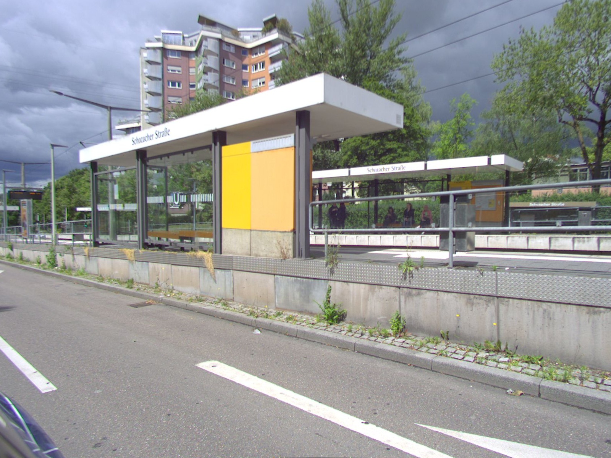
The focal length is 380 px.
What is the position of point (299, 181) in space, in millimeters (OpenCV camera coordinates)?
(-83, -733, 6066)

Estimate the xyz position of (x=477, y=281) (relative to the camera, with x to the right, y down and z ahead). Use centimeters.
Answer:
(190, 57, 413)

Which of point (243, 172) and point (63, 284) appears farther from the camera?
point (63, 284)

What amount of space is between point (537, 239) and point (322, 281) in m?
8.91

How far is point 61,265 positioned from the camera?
15.0 metres

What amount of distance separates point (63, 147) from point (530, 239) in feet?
58.9

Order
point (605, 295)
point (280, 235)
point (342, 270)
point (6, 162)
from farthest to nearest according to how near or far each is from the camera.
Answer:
point (6, 162) > point (280, 235) > point (342, 270) > point (605, 295)

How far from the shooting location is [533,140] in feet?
109

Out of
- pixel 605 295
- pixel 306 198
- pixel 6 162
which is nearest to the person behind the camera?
pixel 605 295

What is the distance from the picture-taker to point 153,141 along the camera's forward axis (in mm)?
9207

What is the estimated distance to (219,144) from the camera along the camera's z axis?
7624 mm

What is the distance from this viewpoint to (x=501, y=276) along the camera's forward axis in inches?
155

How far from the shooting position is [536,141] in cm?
3213

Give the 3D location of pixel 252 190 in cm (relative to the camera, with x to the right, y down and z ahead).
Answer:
(-95, -67, 687)

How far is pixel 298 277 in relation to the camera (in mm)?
6027

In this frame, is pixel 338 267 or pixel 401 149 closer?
pixel 338 267

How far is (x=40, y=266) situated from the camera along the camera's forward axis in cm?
1648

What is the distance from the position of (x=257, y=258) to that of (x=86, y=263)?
29.8 feet

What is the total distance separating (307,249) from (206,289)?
9.46 ft

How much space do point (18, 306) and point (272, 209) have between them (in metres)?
5.94

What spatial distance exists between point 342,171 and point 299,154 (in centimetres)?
1090

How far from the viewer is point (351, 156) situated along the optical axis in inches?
1414

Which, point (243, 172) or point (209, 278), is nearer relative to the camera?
point (243, 172)
